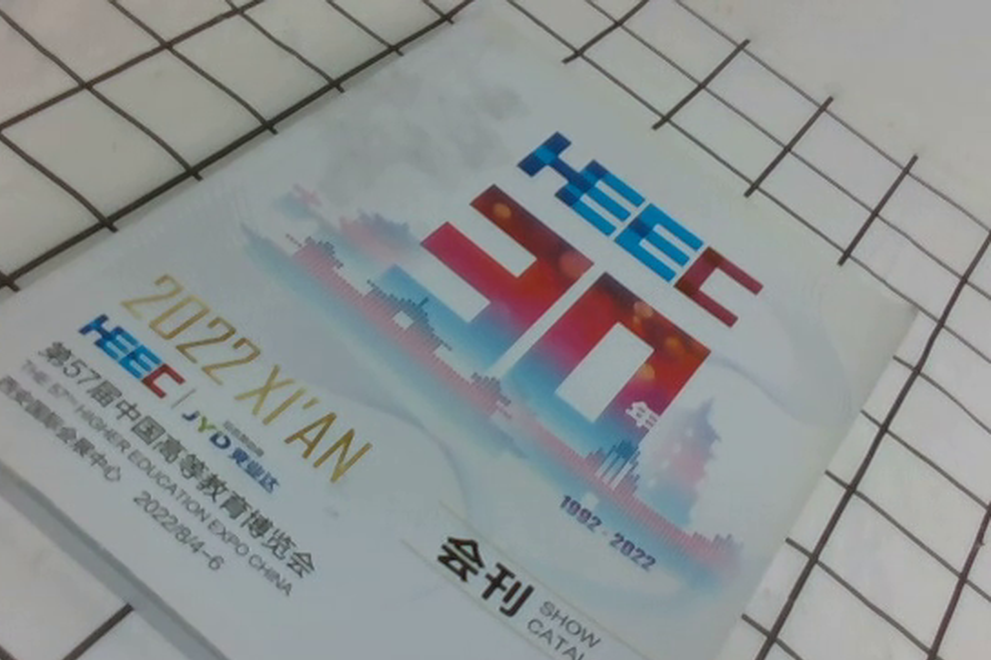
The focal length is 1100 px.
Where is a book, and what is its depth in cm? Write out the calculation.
Location: (448, 417)
Endpoints: (201, 184), (726, 635)
Size in pixels = √((726 − 201)² + (635 − 184)²) = 692 px
Physical size ≈ 21.3 cm
Distance from the camera = focal length × physical size ÷ size in pixels = 1100 × 21.3 ÷ 692 = 33.9 cm
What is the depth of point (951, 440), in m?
0.426
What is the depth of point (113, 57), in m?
0.389
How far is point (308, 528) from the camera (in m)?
0.295
